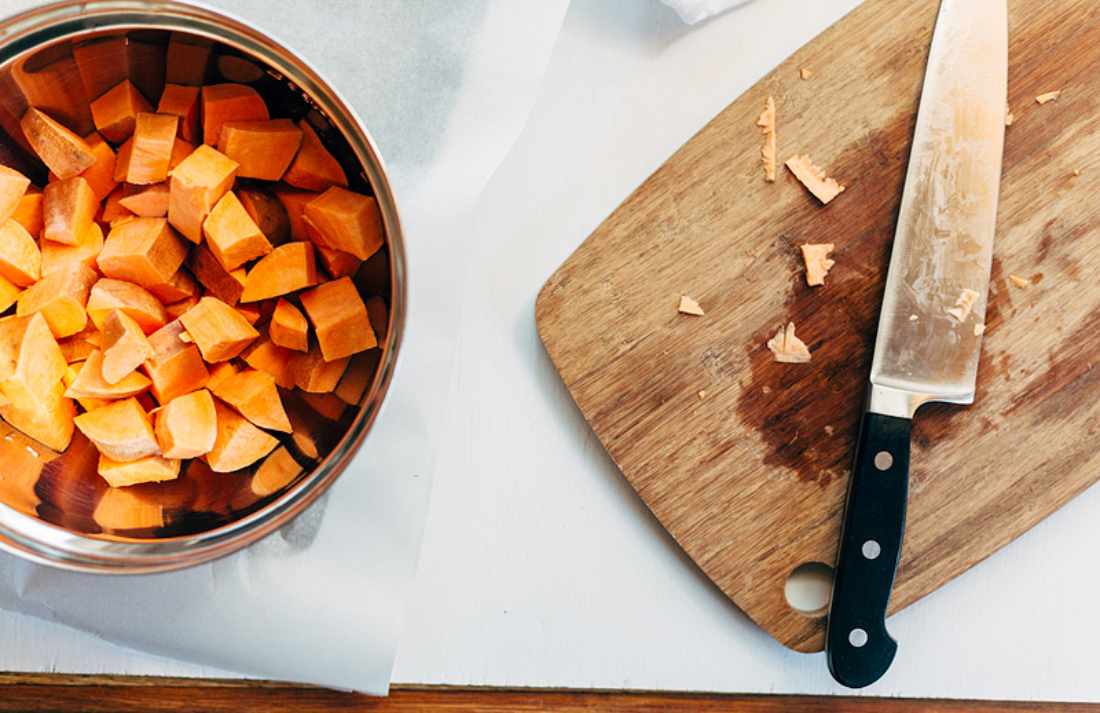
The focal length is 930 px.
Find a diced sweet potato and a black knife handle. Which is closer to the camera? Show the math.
Diced sweet potato: pixel (198, 189), depth ≈ 35.2 cm
Black knife handle: pixel (869, 554), depth ≈ 42.1 cm
Depths: 35.2 < 42.1
Closer to the camera: diced sweet potato
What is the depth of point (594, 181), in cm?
44.7
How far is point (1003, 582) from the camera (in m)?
0.461
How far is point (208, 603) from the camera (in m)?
0.428
